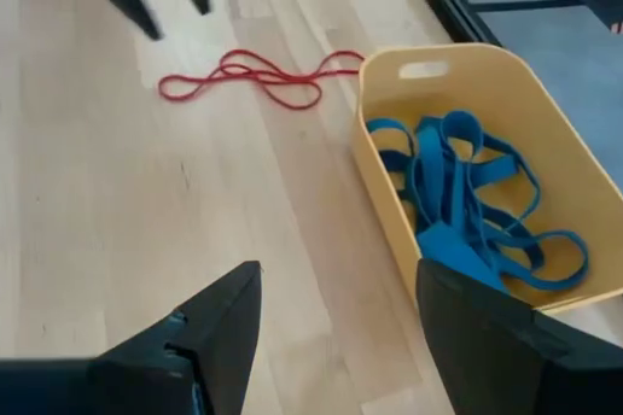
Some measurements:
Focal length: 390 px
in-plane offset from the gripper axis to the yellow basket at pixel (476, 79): 137 mm to the right, then 47 mm up.
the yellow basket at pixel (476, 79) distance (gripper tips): 285 mm.
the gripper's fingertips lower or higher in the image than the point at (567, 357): Higher.
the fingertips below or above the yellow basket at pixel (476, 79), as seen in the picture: Below.
